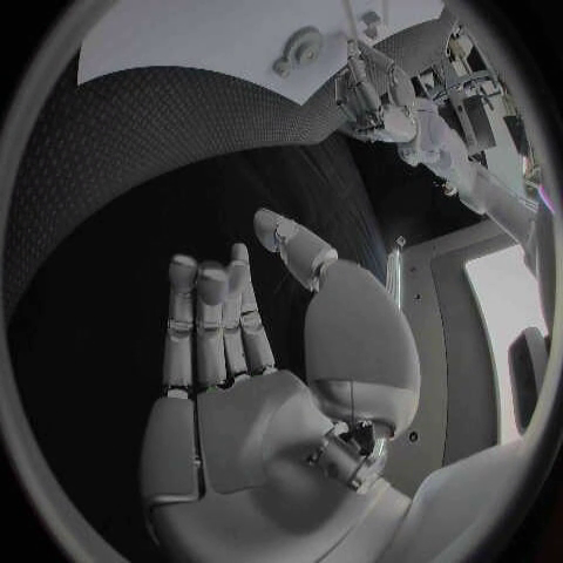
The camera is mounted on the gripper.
how much behind the point at [192, 126] is the point at [382, 231]
[A] 1.0 m
[B] 0.5 m
[C] 2.2 m
[D] 4.6 m
C
Between the point at [351, 209] and the point at [401, 259], how far is it?
[A] 1.5 m
[B] 0.7 m
A
What distance separates the point at [286, 122] from the camera?
[A] 0.3 m
[B] 0.5 m
A
Where along the depth axis is the point at [309, 176], counting from the camera?
[A] 2.6 m
[B] 1.7 m
[C] 1.1 m
[D] 0.8 m
C
